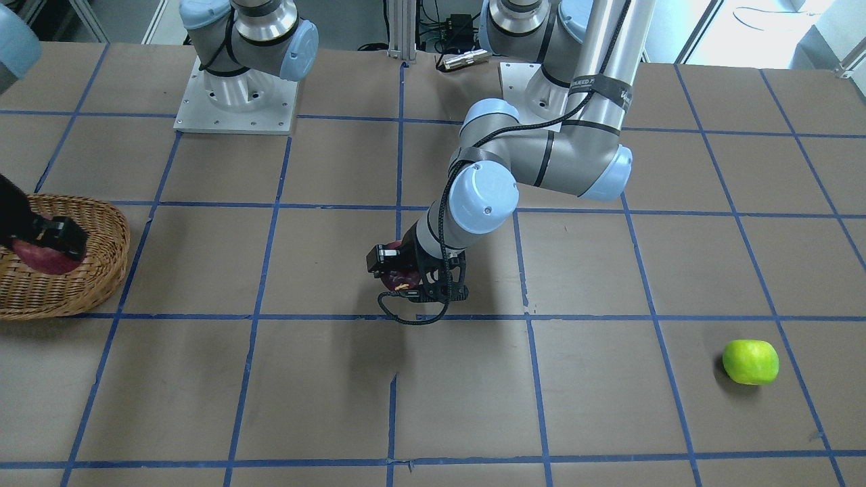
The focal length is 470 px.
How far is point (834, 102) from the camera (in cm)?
119.1
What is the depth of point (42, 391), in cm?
76.0
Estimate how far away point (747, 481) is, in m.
0.745
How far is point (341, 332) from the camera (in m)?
0.835
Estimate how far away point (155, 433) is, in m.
0.740
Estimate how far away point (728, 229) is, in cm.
98.7
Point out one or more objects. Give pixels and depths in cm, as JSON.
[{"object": "aluminium frame post", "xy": [401, 13], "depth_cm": 108.9}]
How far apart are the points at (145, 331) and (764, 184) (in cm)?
128.7
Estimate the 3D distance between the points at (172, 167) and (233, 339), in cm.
42.4
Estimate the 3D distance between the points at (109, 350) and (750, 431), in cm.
108.3
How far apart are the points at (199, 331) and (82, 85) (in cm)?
71.8
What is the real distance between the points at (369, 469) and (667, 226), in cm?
74.7
